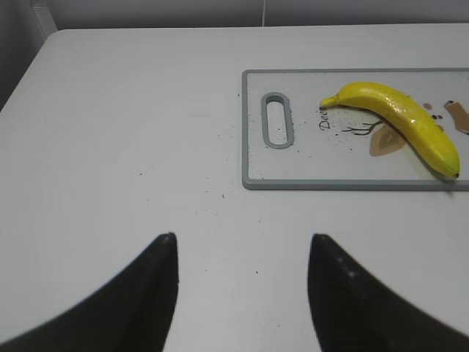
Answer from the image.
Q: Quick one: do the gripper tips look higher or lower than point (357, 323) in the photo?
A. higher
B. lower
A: A
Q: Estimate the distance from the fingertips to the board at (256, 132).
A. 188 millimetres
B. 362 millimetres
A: B
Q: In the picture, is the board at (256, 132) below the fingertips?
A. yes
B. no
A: B
